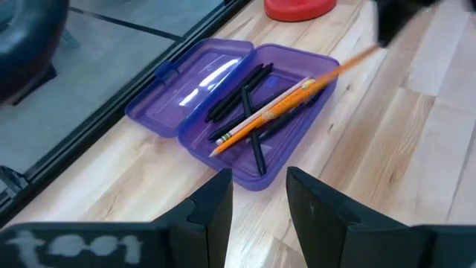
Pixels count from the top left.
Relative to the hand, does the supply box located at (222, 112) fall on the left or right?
Left.

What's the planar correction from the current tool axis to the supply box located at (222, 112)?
Left by 3.6 cm; down by 3.2 cm.

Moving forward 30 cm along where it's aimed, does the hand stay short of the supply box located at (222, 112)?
Nope.

